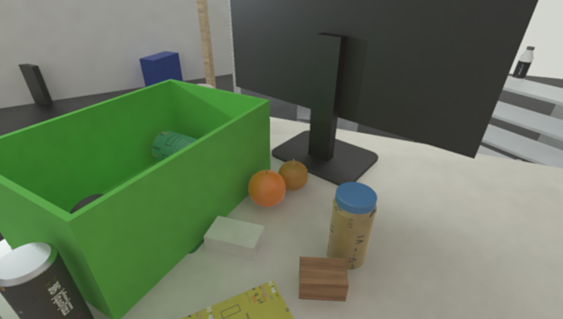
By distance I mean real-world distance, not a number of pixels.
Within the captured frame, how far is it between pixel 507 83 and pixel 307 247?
144.9 centimetres

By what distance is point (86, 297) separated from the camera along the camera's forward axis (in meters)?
0.39

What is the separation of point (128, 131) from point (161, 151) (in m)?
0.07

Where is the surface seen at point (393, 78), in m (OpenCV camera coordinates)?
(0.204, -0.147, 0.547)

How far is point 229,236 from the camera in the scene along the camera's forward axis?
0.47m

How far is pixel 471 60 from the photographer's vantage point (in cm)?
46.1

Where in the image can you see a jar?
[351, 223]

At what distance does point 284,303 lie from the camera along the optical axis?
15.30 inches

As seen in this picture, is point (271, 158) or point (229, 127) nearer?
point (229, 127)

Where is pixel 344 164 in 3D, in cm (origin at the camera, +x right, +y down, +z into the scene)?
(14.2, 1.2, 68.4)

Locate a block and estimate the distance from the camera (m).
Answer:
[322, 279], 0.396 m

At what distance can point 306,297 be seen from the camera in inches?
16.04

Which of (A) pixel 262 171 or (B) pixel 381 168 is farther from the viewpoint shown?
(B) pixel 381 168

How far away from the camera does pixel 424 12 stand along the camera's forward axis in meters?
0.47

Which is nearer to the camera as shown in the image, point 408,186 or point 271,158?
point 408,186

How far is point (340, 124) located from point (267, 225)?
51.01 inches

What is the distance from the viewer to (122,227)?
348mm

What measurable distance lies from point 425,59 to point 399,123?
12.4cm

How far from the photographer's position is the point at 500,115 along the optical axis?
1410 mm

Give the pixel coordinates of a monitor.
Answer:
[379, 66]
